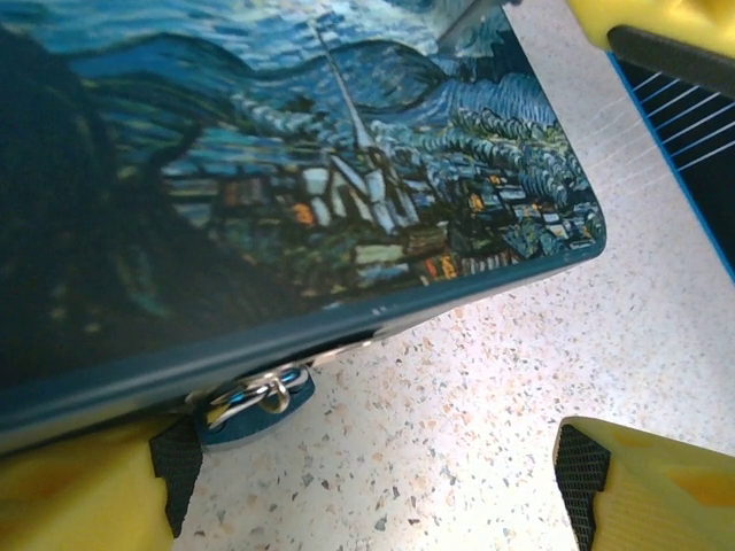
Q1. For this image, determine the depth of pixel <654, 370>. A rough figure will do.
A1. Close to 10 in.

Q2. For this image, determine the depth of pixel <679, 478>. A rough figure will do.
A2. Close to 3 in.

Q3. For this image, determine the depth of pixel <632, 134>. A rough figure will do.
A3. Close to 17 in.

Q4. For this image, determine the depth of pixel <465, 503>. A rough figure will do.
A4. Close to 6 in.

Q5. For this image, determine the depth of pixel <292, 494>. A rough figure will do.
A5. Close to 4 in.

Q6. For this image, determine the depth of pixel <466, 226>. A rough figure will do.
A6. Close to 3 in.

